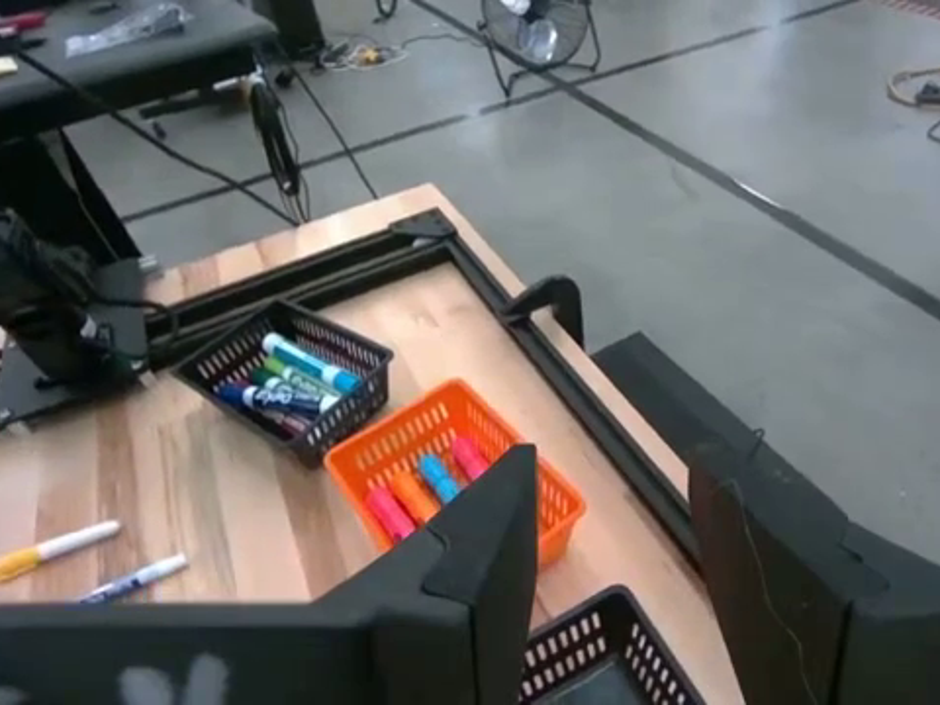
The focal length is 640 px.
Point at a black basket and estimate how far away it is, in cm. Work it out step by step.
Pixel: (226, 361)
Opposite edges: (253, 428), (323, 319)
Size in the image = √((323 - 253)² + (428 - 319)²) = 130 px
Physical size ≈ 10.7 cm
Distance from the camera = focal length · physical size / size in the image = 640 · 10.7 / 130 = 52.7 cm
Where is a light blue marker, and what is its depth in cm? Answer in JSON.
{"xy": [279, 345], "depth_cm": 55.6}
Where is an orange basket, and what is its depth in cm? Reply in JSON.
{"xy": [378, 453], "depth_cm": 45.7}
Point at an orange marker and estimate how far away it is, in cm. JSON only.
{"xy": [418, 500], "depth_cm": 44.6}
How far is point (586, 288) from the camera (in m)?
2.000
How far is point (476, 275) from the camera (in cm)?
64.4
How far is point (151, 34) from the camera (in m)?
0.912
